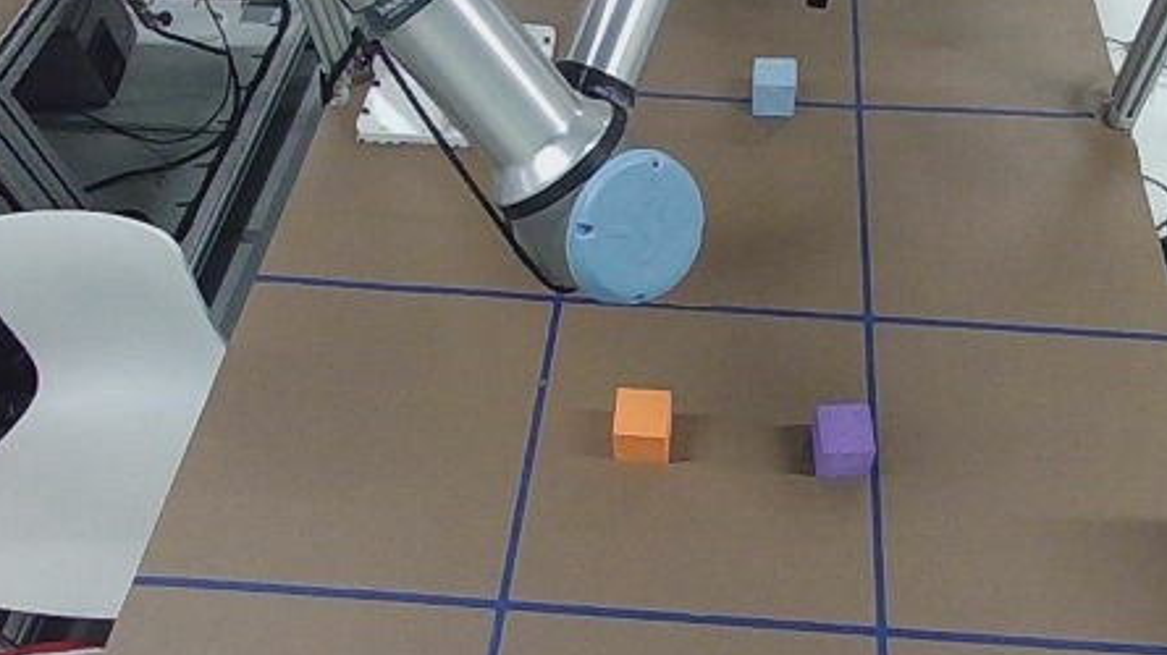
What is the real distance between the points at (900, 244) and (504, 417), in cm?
57.1
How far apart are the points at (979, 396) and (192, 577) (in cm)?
90.8
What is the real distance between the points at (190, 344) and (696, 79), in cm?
90.7
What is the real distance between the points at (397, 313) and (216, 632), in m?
0.42
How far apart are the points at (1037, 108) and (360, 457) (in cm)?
107.7
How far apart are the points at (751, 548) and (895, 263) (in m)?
0.45
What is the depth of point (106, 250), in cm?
143.6
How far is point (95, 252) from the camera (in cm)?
144.2
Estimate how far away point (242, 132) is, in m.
2.44
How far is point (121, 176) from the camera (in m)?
2.35
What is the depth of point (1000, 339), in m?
1.22
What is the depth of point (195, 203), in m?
2.30
